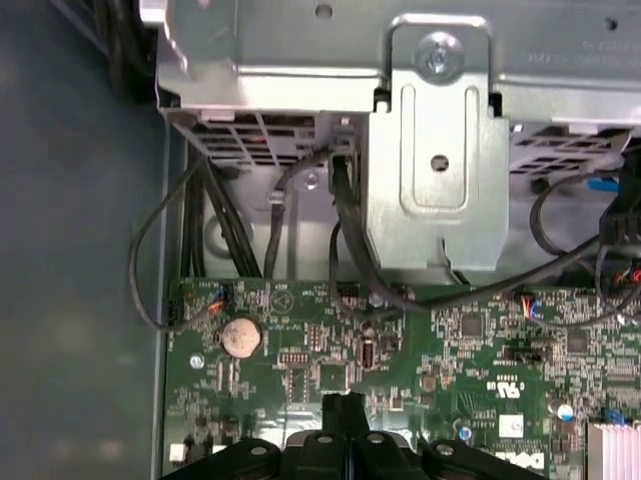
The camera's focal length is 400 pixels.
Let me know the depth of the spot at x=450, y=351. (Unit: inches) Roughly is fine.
8 in

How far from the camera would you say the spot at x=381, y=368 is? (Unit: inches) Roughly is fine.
8 in

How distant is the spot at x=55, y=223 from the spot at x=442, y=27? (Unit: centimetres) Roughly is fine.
14 cm

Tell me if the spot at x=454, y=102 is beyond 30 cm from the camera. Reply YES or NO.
NO

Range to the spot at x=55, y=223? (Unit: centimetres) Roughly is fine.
13 cm

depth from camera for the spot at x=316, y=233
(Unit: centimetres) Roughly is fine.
23 cm

